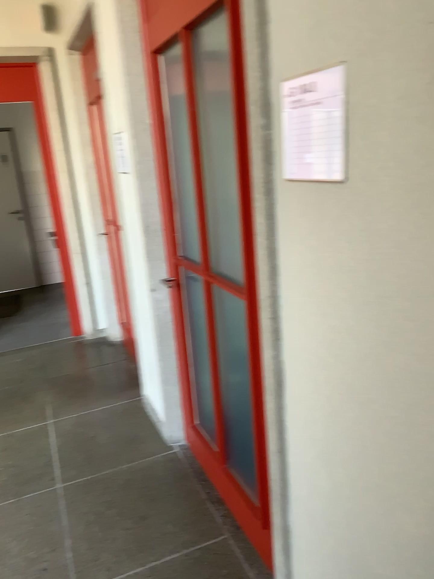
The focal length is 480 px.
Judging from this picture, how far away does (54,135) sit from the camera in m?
4.02

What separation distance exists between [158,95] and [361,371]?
1608 millimetres

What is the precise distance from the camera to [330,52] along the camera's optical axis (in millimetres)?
910

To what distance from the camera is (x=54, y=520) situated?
2188 mm

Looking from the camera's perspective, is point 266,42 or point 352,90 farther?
point 266,42

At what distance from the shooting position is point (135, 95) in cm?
239

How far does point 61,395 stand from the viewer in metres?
3.35

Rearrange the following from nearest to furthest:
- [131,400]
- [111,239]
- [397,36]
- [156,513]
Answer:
[397,36] → [156,513] → [131,400] → [111,239]

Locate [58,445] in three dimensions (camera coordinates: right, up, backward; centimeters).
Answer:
(-91, -94, -276)

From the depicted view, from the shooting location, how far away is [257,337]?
1577 millimetres

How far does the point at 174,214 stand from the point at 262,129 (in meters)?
1.24

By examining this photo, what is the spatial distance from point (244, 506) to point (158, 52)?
1966mm

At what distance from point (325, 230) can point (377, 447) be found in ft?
1.51

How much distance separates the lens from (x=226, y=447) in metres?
2.15

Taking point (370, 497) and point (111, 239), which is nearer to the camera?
point (370, 497)

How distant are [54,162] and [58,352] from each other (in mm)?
1632

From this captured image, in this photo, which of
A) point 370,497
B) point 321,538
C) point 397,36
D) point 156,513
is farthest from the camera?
point 156,513

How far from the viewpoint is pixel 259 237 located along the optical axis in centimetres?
135

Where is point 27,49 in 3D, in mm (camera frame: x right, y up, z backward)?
(-1477, 1824, -3746)

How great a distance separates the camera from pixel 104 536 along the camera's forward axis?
207 cm

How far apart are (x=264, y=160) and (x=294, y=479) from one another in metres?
0.91

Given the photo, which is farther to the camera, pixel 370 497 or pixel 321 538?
pixel 321 538

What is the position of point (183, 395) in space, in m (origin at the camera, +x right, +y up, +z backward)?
(-0.18, -0.60, -2.55)
